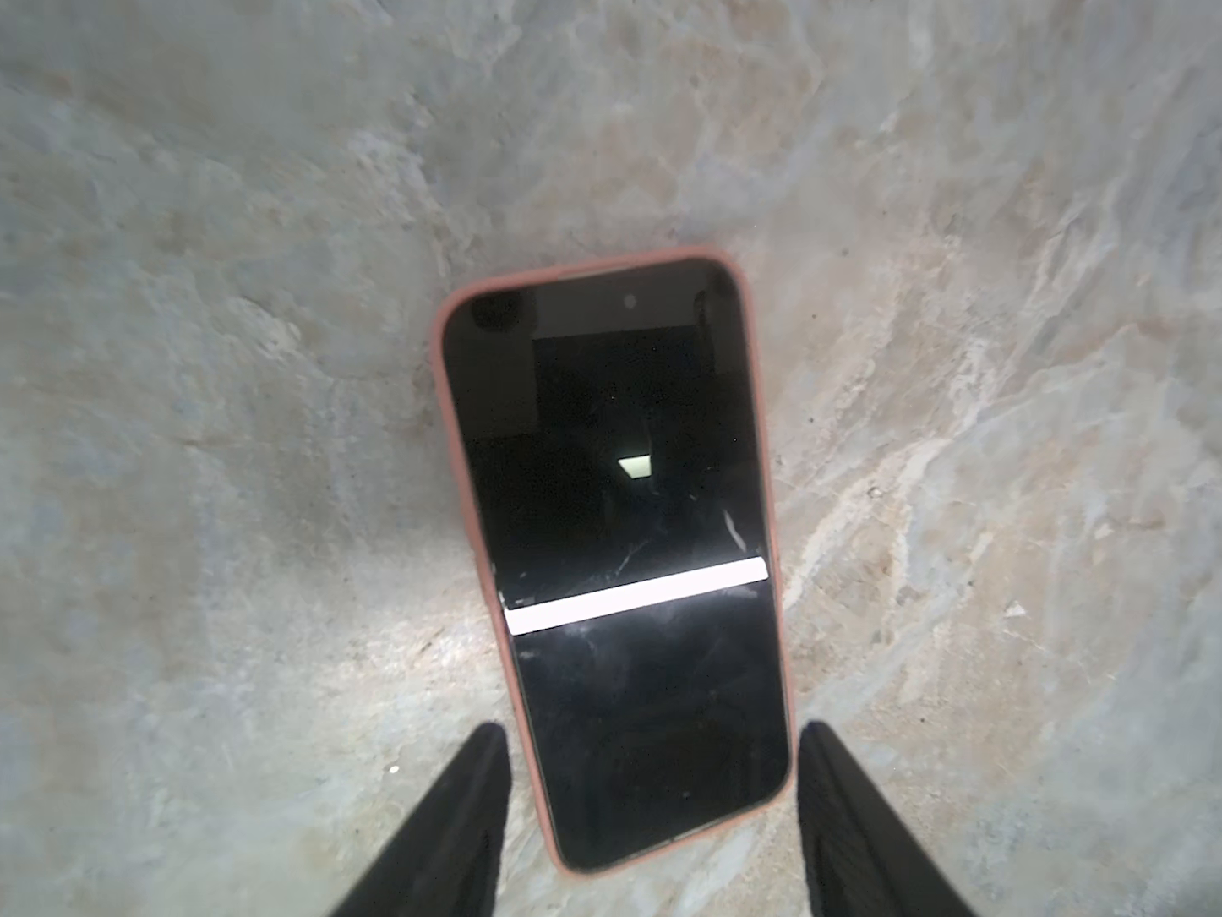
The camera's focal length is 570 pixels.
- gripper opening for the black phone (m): 0.07
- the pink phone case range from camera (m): 0.13
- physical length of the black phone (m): 0.15
